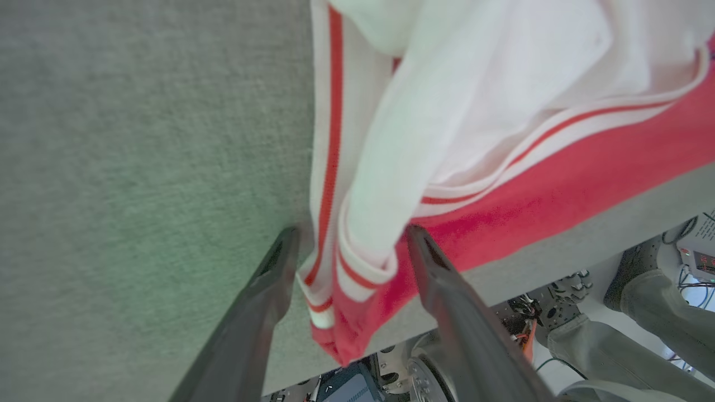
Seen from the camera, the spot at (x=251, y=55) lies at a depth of 81 millimetres.
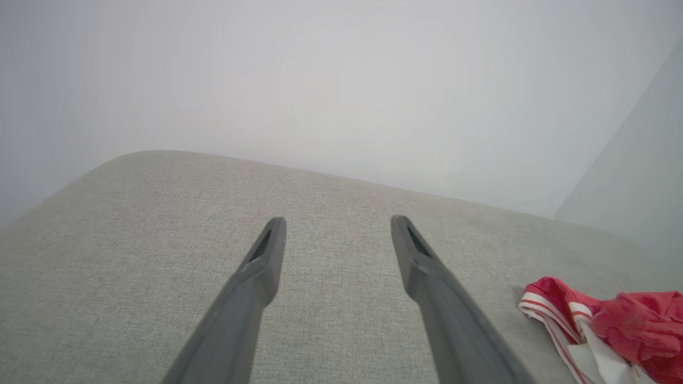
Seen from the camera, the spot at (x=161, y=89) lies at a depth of 522 millimetres.
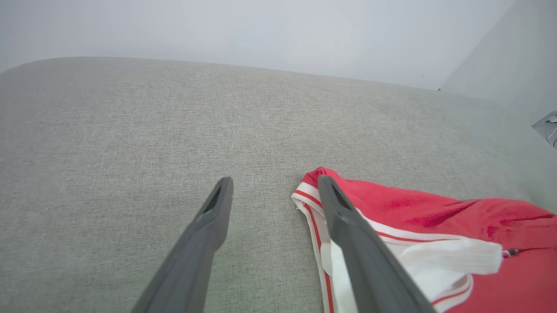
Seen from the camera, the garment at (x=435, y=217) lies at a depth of 212 millimetres.
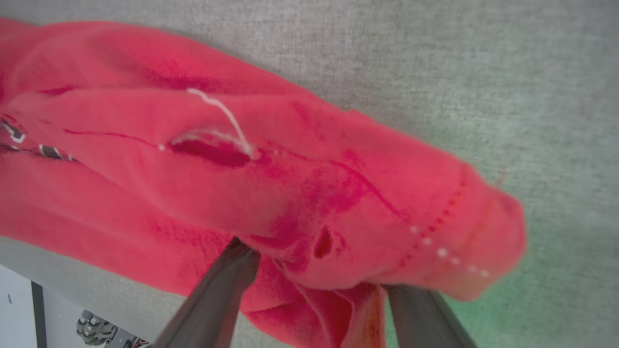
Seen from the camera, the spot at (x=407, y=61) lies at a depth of 82 millimetres.
